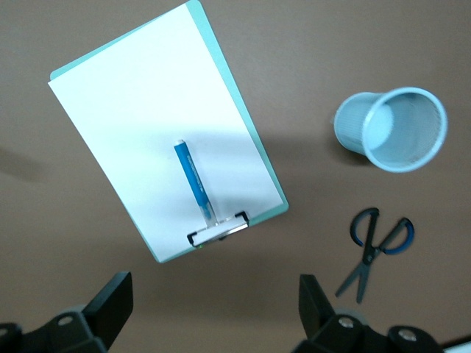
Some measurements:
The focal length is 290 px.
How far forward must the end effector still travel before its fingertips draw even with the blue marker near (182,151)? Around 0.235 m to go.
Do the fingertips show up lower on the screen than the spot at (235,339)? No.
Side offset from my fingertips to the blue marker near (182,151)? Approximately 0.062 m left.
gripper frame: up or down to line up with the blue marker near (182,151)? Move up.
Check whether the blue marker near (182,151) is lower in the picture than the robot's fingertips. No.
